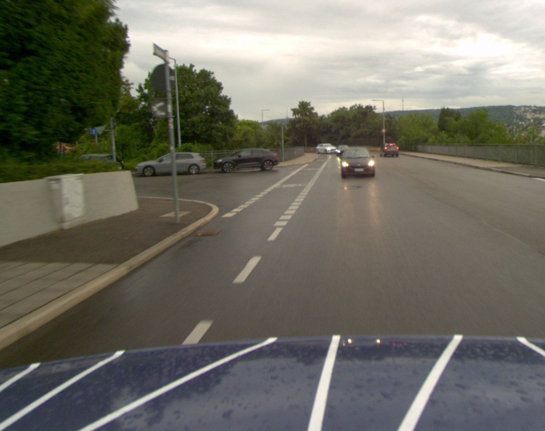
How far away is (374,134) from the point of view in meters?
62.8

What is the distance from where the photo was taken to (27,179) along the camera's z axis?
24.6 ft

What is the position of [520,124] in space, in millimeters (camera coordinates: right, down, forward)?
(30925, -10992, 39140)

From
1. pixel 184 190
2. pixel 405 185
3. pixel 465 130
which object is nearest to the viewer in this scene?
pixel 405 185

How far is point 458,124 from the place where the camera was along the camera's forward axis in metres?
43.5

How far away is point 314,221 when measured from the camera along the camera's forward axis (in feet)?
28.0

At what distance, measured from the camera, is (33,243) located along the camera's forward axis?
23.5 feet

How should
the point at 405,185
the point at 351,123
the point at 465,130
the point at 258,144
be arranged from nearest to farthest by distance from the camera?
the point at 405,185, the point at 465,130, the point at 258,144, the point at 351,123

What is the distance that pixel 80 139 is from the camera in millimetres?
9249

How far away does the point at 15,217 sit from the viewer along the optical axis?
6.88 meters

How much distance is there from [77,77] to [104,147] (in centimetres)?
2133

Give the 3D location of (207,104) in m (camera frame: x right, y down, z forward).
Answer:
(-5.04, -9.01, 29.47)

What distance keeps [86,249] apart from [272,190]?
8.84m

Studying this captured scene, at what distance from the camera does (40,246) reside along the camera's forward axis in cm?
712

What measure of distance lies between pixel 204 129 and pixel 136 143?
16.5 ft

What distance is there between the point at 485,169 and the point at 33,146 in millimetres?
20094

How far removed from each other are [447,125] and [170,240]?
50.0 meters

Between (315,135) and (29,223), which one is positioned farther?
(315,135)

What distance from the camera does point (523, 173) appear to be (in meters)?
15.1

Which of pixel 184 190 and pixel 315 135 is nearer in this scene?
pixel 184 190

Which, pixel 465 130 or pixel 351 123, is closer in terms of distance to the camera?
pixel 465 130

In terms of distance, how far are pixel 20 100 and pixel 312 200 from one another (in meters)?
7.54

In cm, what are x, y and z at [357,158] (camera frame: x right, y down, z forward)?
(449, -294, 1804)
